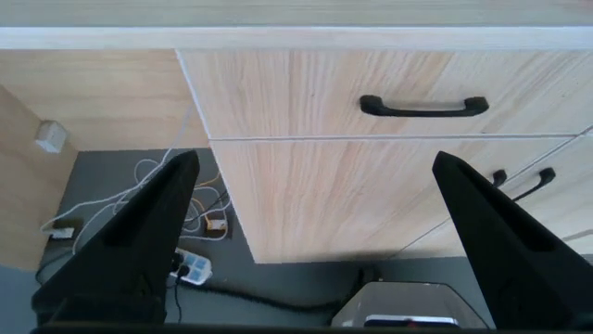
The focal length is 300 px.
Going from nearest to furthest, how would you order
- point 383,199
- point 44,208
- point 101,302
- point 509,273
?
point 101,302
point 509,273
point 383,199
point 44,208

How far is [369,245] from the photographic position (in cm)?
81.4

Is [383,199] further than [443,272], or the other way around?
[443,272]

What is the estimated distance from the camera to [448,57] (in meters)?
0.254

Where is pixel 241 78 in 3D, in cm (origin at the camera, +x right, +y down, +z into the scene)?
(-4.8, -7.7, 25.9)

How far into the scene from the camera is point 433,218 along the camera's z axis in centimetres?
63.7

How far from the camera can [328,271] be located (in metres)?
0.981

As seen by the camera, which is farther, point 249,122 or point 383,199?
point 383,199

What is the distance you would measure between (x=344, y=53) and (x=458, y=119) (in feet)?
0.553

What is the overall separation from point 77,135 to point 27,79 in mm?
246

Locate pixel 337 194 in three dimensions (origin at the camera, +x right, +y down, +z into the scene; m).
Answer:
(0.064, 0.039, 0.497)

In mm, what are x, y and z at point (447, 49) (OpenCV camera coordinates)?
(119, -96, 246)

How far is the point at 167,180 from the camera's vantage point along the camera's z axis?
0.107 m

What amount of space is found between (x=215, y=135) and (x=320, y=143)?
118mm

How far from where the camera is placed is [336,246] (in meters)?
0.795

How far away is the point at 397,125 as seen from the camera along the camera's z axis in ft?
1.107

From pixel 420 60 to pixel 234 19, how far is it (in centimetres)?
15.1

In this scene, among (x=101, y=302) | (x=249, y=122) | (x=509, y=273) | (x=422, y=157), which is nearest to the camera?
(x=101, y=302)

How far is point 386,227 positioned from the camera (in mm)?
673

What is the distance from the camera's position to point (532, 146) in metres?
0.396

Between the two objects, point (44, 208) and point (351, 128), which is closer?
point (351, 128)

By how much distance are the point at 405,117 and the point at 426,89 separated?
3.1 centimetres

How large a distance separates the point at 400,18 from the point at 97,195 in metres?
1.111
